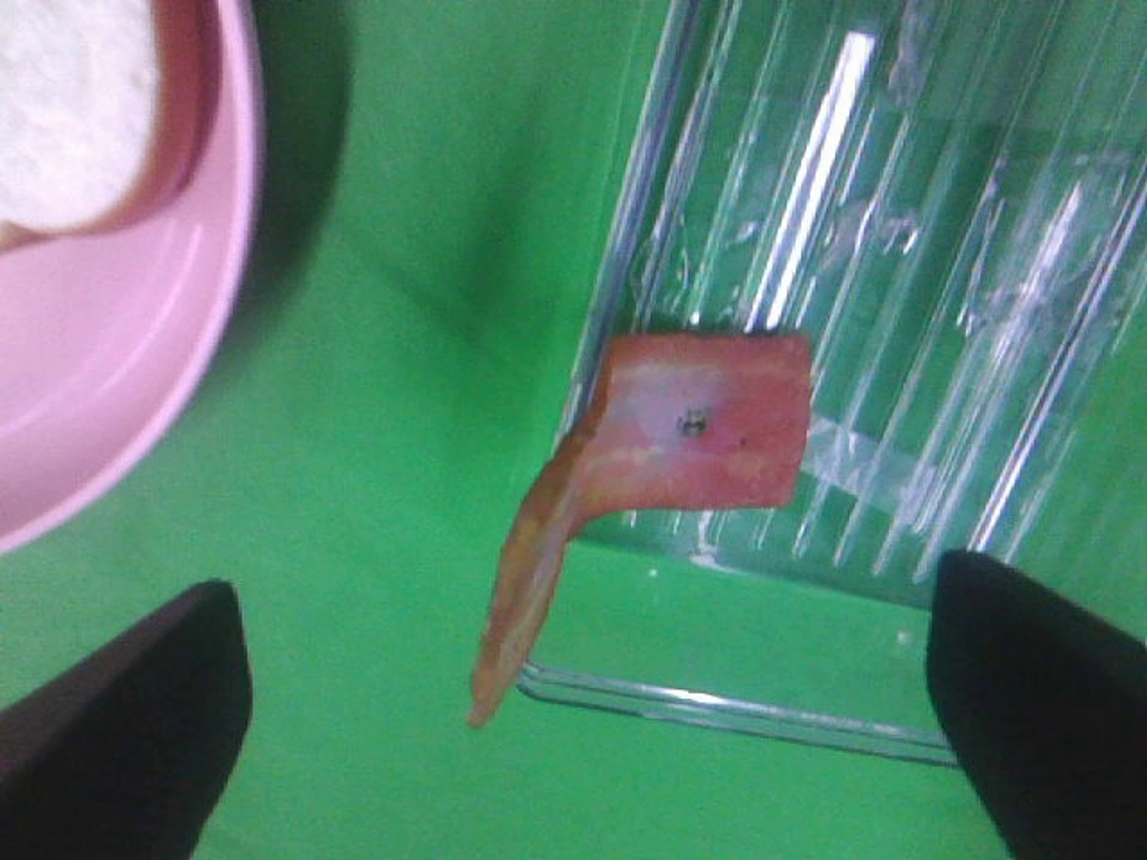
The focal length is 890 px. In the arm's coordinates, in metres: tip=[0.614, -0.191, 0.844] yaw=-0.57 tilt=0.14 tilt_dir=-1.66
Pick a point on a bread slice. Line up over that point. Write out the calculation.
Bread slice: pixel (101, 76)
Going straight down, the gripper lands at: (561, 522)
Gap right in the picture ~ -0.077 m
Gap up in the picture ~ 0.059 m
Picture right, in the arm's axes = (cos(yaw), sin(yaw)) = (cos(-0.57), sin(-0.57)) = (0.842, -0.540)
Picture up, in the arm's axes = (-sin(yaw), cos(yaw)) = (0.540, 0.842)
Move = gap right * picture right + gap up * picture up = -0.077 * (0.842, -0.540) + 0.059 * (0.540, 0.842) = (-0.033, 0.091) m
Goal = tip + move = (0.614, -0.191) + (-0.033, 0.091) = (0.581, -0.100) m
Distance to move = sqrt((-0.033)**2 + 0.091**2) = 0.097 m
Already lined up (within 0.02 m)? 0.097 >= 0.02, so no
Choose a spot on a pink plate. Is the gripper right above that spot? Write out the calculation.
Pink plate: pixel (113, 318)
Going straight down, the gripper lands at: (561, 522)
Gap right in the picture ~ -0.089 m
Gap up in the picture ~ 0.009 m
Picture right, in the arm's axes = (cos(yaw), sin(yaw)) = (cos(-0.57), sin(-0.57)) = (0.842, -0.540)
Picture up, in the arm's axes = (-sin(yaw), cos(yaw)) = (0.540, 0.842)
Move = gap right * picture right + gap up * picture up = -0.089 * (0.842, -0.540) + 0.009 * (0.540, 0.842) = (-0.070, 0.056) m
Goal = tip + move = (0.614, -0.191) + (-0.070, 0.056) = (0.544, -0.135) m
Distance to move = sqrt((-0.070)**2 + 0.056**2) = 0.090 m
Lined up (within 0.02 m)? 0.090 >= 0.02, so no
